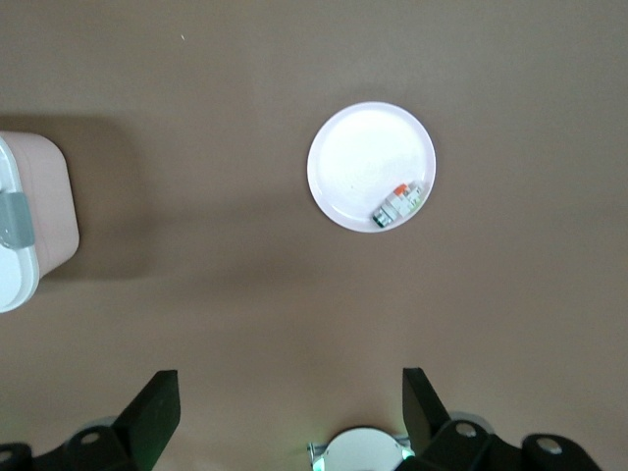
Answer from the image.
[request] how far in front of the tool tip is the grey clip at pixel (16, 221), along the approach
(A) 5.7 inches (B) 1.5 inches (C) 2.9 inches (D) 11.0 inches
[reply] D
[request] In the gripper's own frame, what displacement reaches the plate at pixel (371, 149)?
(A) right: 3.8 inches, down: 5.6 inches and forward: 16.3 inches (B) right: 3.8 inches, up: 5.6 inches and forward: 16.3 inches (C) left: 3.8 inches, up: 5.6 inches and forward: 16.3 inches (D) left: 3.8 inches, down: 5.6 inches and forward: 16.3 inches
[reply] B
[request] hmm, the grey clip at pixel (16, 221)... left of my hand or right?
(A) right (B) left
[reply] B
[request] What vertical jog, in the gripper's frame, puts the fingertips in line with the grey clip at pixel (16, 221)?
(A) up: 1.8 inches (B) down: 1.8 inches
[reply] A
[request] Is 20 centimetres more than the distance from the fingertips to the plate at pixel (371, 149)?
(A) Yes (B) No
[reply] B
